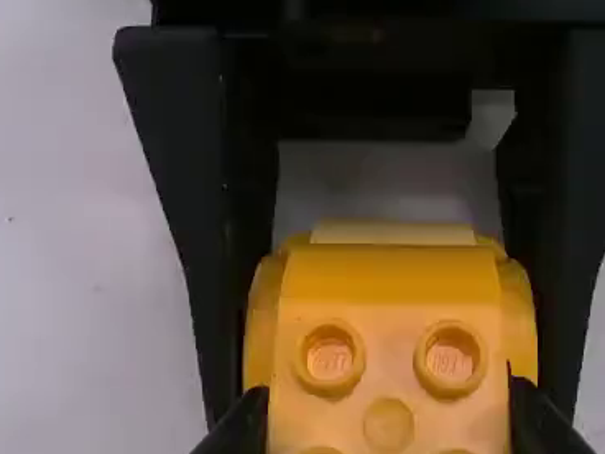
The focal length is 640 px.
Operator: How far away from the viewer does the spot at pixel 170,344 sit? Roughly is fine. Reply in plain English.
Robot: I'd say 16 cm.
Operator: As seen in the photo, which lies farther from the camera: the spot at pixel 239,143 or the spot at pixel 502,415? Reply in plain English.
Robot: The farther one is the spot at pixel 239,143.
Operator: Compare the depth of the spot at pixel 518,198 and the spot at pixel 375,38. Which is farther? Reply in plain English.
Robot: I'd go with the spot at pixel 518,198.
